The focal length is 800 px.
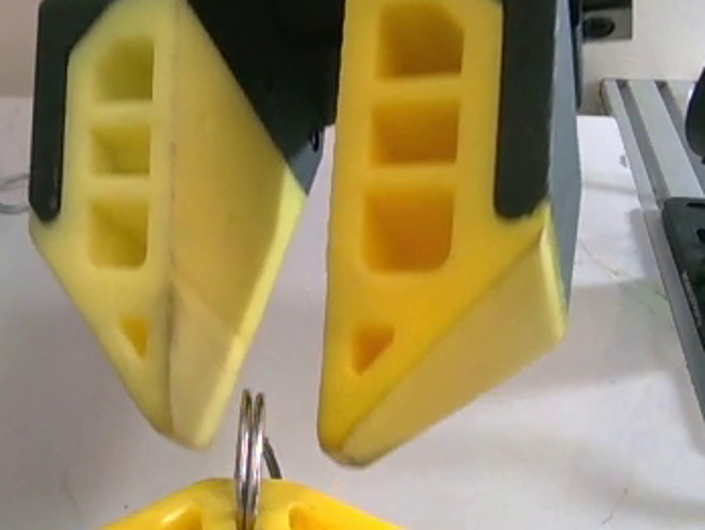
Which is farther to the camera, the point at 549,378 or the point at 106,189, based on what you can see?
the point at 549,378

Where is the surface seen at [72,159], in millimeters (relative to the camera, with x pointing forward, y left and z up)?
(112, 41, 15)

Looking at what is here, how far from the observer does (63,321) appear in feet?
1.388

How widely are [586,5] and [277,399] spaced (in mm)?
271

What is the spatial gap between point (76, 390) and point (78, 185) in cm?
29.4

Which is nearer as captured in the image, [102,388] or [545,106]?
[545,106]

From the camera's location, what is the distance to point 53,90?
11.5 centimetres

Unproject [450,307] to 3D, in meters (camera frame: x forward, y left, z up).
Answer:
(0.094, -0.011, -0.005)

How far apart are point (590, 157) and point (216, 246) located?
1.636 ft

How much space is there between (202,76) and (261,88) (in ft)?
0.075

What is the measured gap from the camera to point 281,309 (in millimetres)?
434

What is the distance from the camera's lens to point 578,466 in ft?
1.150

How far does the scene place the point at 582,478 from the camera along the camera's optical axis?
13.56 inches

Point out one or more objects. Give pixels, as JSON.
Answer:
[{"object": "thin silvery keyring", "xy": [248, 457]}]

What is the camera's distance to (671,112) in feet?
2.090

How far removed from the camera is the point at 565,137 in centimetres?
10.1

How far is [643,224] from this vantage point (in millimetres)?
505

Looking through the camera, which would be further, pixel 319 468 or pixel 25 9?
pixel 25 9
